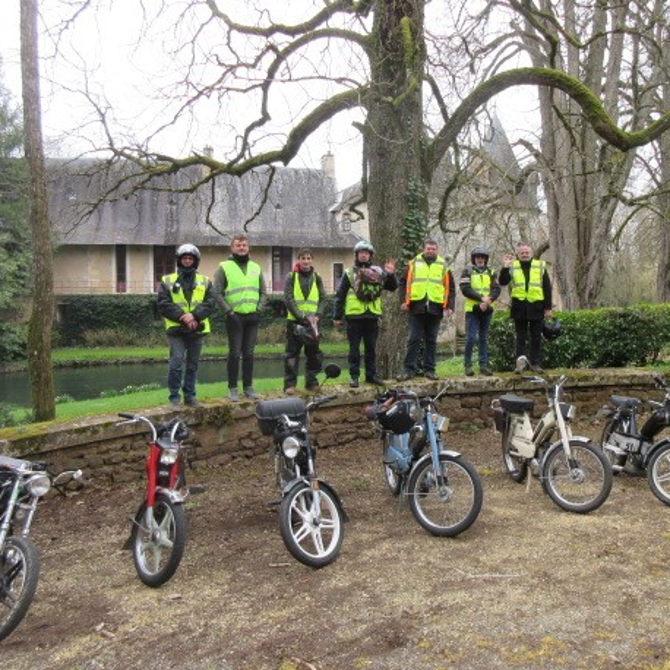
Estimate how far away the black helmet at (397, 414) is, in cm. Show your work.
Opposite edges: (374, 418), (414, 418)
Real size ≈ 31.1 cm
Size in pixels = 414 − 374 = 40 px
Focal length ≈ 700 px
Depth = focal length × real size / size in pixels = 700 × 31.1 / 40 = 544.2 cm
